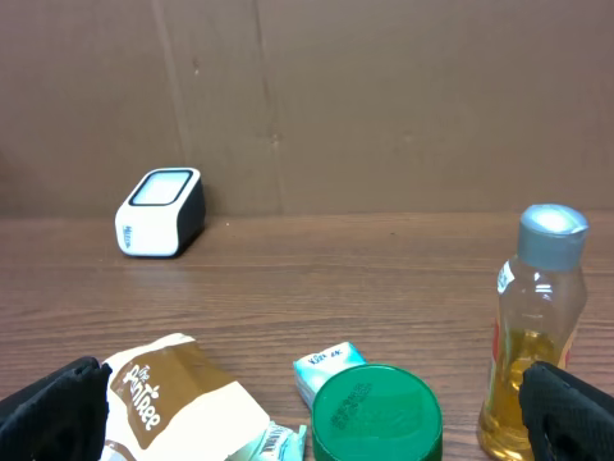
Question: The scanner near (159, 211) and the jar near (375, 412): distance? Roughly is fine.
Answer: 421 millimetres

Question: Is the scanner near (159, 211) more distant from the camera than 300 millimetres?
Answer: Yes

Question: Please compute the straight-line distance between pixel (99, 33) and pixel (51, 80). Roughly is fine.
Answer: 116 millimetres

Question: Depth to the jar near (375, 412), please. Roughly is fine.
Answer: 207 millimetres

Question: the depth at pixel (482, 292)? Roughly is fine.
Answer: 423 millimetres

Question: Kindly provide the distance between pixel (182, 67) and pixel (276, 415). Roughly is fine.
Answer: 489 millimetres

